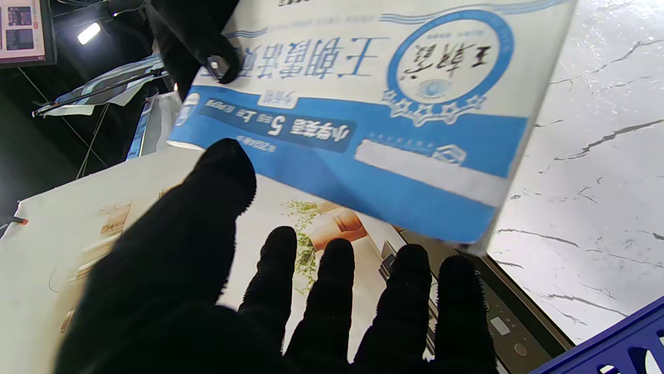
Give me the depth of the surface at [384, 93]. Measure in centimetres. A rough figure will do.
12
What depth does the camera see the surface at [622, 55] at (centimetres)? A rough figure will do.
18
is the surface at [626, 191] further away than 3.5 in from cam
Yes.
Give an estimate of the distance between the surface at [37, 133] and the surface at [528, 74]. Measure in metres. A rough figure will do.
4.71
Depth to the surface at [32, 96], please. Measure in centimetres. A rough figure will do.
334
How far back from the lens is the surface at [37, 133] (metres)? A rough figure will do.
3.27
